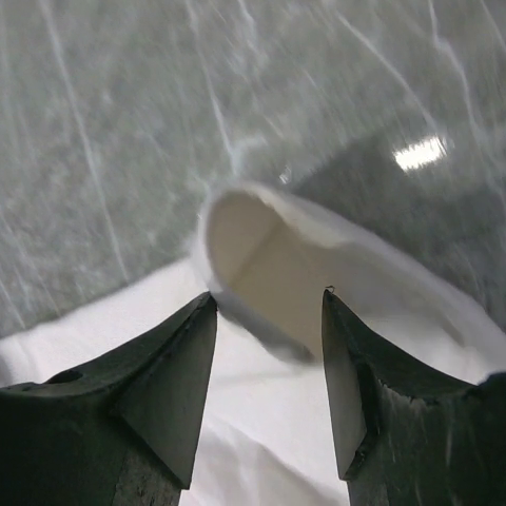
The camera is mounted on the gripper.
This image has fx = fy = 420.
**How far past the fingertips, in the pointing direction, is the cream t-shirt at pixel column 285, row 264?**
It's 1.8 cm.

**How far do I need to slide sideways to line up with the cream t-shirt at pixel column 285, row 264?**
Estimate: 0.6 cm right.

